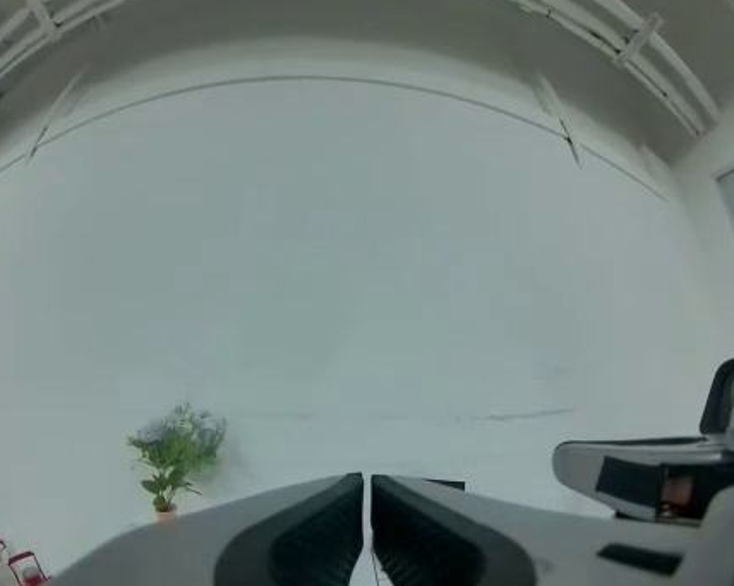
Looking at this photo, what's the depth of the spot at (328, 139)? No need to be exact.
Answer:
Relative to the camera, the spot at (328, 139) sits at a depth of 0.76 metres.
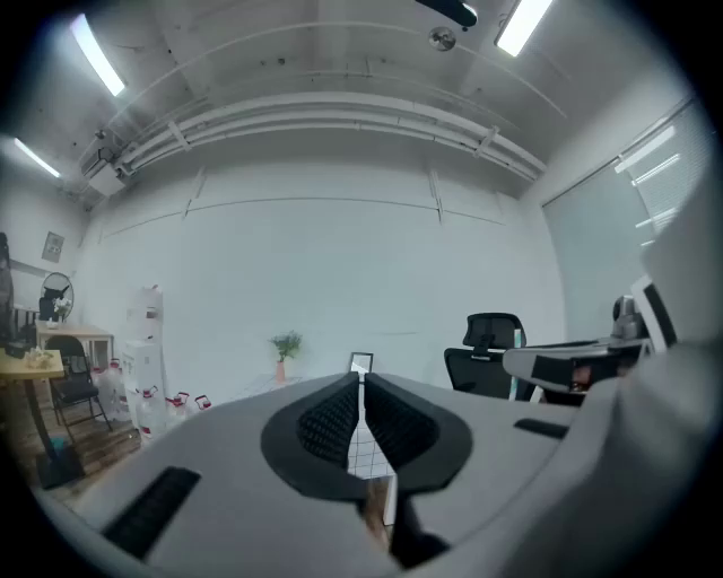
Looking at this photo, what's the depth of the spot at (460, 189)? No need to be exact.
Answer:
Relative to the camera, the spot at (460, 189) sits at a depth of 1.61 metres.
